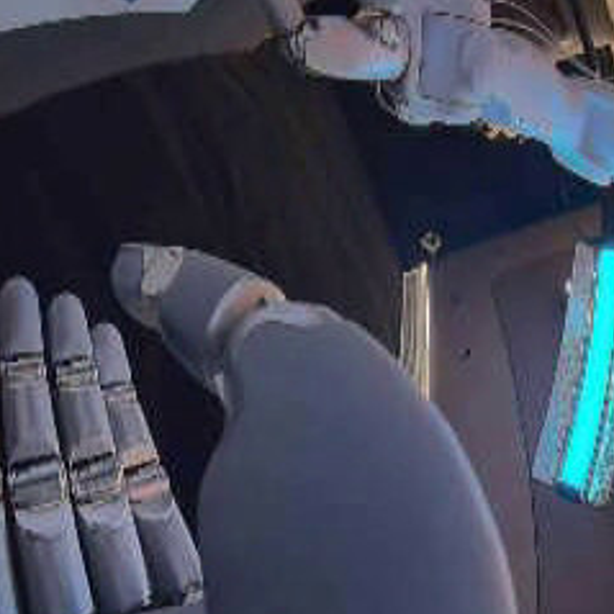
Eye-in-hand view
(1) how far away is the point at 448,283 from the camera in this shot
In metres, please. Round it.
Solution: 2.84
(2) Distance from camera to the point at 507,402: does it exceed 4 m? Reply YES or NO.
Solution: NO
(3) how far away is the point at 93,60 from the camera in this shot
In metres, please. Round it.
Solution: 0.28
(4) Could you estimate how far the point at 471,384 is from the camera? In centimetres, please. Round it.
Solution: 223
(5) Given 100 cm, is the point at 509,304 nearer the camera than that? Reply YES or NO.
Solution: NO
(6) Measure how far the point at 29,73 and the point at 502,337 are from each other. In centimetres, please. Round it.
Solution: 265
